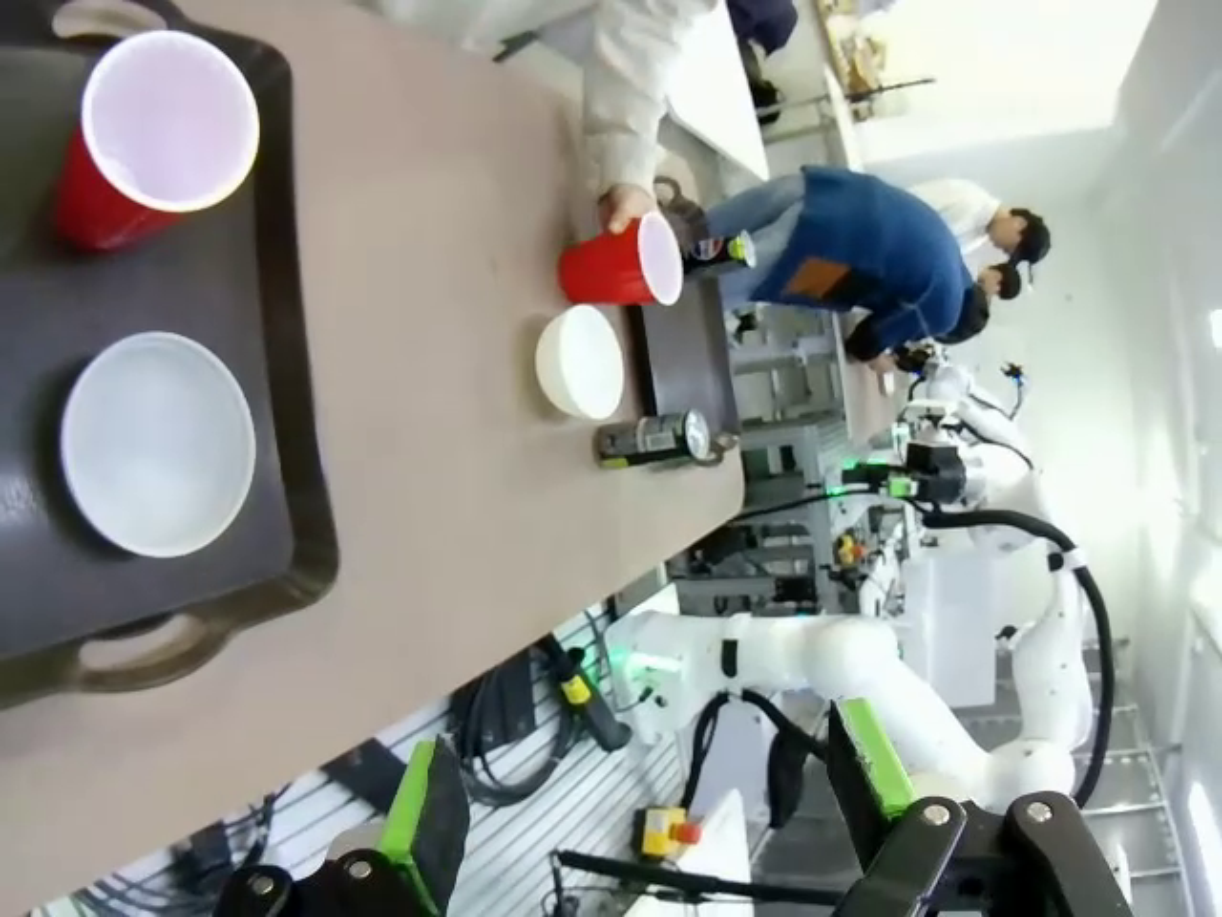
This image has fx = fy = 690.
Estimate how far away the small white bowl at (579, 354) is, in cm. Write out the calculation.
Physical size ~ 10.9 cm
Edges: (579, 306), (579, 417)
Size in pixels = 417 - 306 = 111 px
Depth = focal length * physical size / size in pixels = 690 * 10.9 / 111 = 67.8 cm
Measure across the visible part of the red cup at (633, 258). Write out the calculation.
Physical size ~ 12.9 cm
Edges: (560, 258), (680, 258)
Size in pixels = 680 - 560 = 120 px
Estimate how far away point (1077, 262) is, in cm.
390.6
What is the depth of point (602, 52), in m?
0.648
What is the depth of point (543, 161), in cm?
71.4
